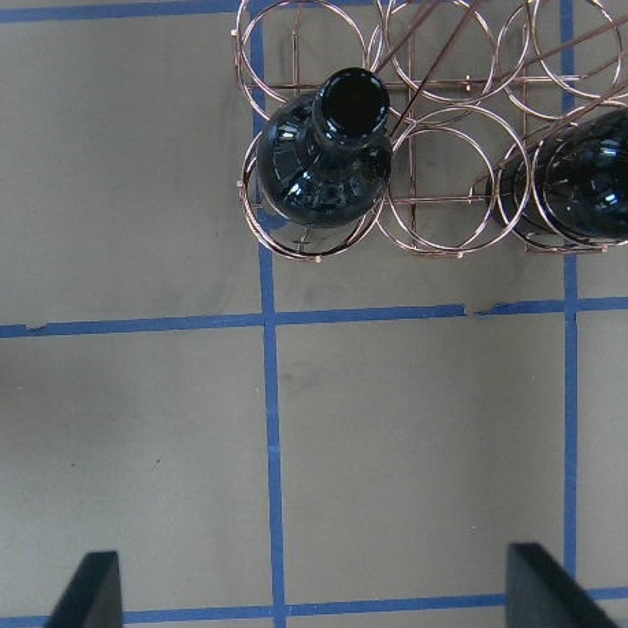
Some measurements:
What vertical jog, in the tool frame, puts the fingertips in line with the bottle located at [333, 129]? Up 125 millimeters
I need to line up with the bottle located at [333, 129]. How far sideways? Right 14 millimeters
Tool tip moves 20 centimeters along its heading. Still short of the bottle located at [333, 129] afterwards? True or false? False
